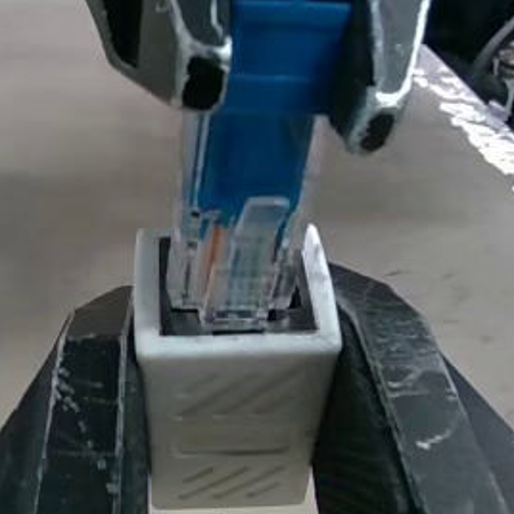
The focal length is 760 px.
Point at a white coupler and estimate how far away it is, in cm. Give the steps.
Location: (236, 396)
Edge pixels: (142, 372), (333, 363)
Span in pixels = sqrt((333 - 142)^2 + (372 - 363)^2) = 191 px
Physical span ≈ 1.9 cm
Distance = focal length * physical span / span in pixels = 760 * 1.9 / 191 = 7.6 cm
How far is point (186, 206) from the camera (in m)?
0.07
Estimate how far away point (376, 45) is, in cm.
6.2
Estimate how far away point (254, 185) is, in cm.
6.9
